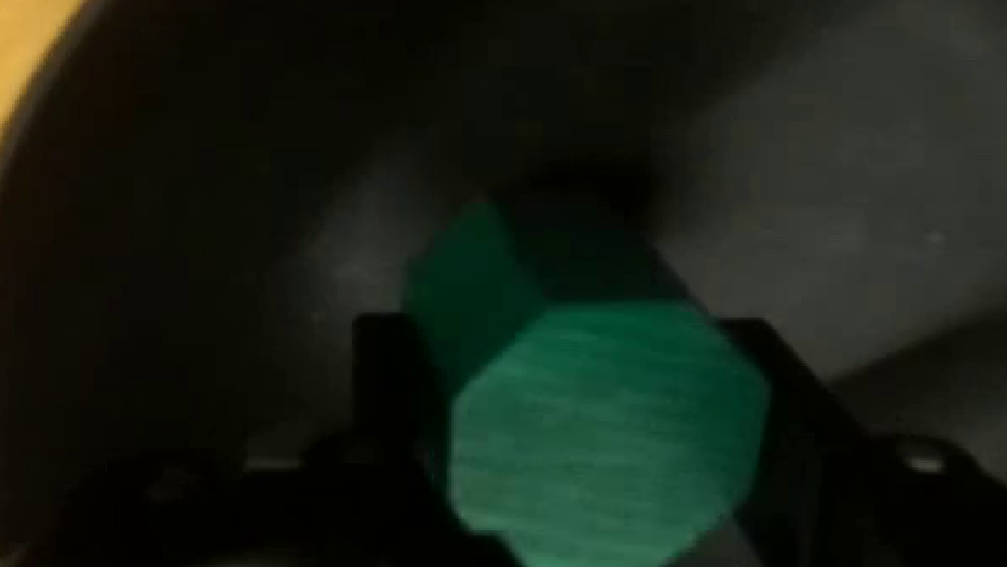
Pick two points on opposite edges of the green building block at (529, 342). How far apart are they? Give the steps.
Physical span ~ 5.3 cm
Opposite edges: (442, 230), (691, 549)
Span in pixels = sqrt((691 - 442)**2 + (549 - 230)**2) = 405 px
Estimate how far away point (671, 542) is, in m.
0.146
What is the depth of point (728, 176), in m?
0.179
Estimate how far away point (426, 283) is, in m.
0.166
